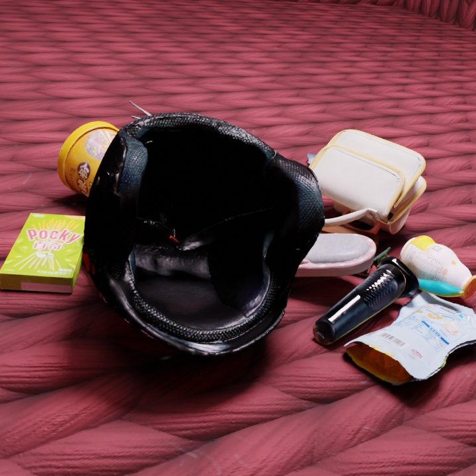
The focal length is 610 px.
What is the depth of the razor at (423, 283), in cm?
80.6
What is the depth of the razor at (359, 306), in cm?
75.3
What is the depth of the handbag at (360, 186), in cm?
91.5
